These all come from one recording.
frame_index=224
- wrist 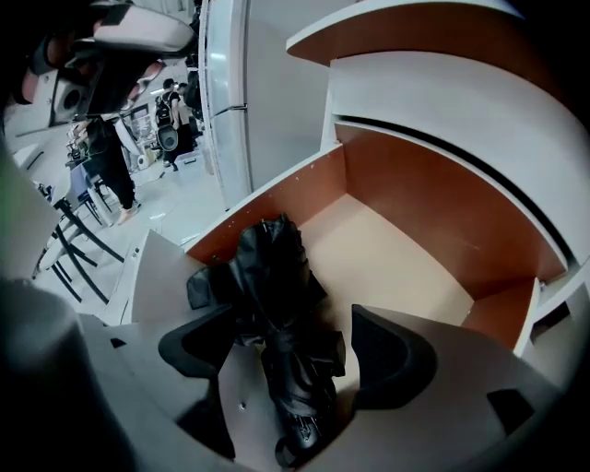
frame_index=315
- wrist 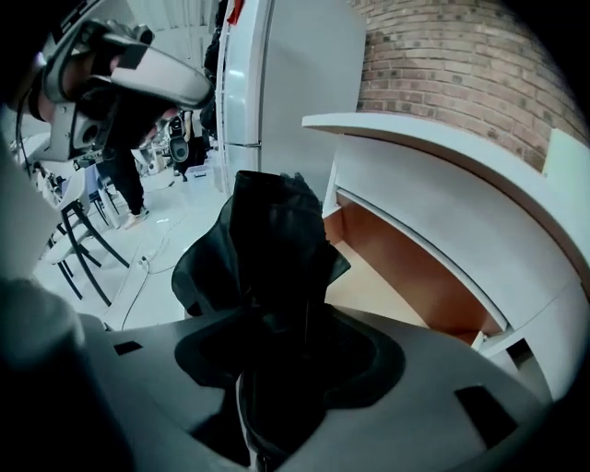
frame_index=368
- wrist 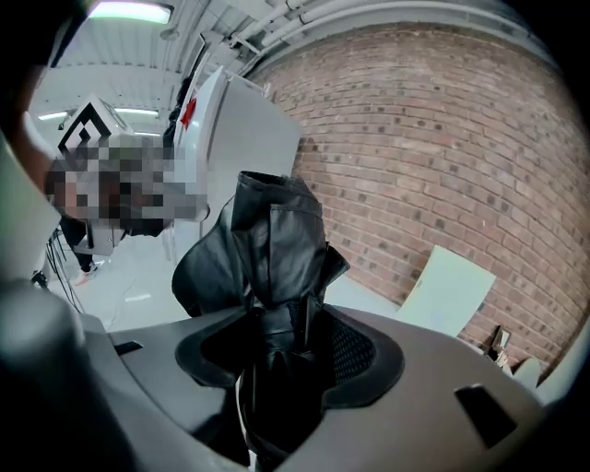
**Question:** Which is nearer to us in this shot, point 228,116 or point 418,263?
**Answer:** point 228,116

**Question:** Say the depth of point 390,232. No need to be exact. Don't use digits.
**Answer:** five hundred fifty-two millimetres

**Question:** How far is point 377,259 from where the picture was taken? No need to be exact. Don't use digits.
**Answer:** six hundred millimetres

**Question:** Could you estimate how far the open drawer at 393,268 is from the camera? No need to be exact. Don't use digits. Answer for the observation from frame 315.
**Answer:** one hundred ninety-three millimetres

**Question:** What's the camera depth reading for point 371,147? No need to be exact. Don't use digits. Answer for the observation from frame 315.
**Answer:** one hundred thirty-six millimetres

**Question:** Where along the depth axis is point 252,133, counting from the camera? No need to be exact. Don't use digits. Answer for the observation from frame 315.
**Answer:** three hundred ninety-two millimetres

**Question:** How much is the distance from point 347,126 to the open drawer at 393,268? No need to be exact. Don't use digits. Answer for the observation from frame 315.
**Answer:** two hundred nine millimetres

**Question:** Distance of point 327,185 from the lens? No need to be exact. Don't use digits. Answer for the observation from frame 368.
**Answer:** seven hundred thirty millimetres

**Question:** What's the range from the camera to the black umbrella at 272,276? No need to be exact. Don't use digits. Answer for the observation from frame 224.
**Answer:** one hundred thirty millimetres

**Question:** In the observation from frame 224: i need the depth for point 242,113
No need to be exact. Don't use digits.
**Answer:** three hundred forty millimetres

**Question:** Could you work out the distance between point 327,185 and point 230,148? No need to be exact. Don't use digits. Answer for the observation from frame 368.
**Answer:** five hundred twelve millimetres

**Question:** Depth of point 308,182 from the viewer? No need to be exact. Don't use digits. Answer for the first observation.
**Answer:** one hundred ninety-three millimetres

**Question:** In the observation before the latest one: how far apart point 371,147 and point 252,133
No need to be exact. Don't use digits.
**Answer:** four hundred twenty millimetres

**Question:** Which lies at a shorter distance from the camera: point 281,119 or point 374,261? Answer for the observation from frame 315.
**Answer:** point 374,261

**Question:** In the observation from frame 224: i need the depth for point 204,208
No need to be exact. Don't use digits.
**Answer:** one thousand sixty-six millimetres

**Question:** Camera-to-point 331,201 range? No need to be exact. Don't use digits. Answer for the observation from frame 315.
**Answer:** two hundred forty-four millimetres

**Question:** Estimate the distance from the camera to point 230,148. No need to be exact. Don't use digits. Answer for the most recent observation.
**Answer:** four hundred eighty-one millimetres

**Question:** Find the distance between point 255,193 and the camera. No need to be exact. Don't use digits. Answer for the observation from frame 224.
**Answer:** one hundred seventy-one millimetres

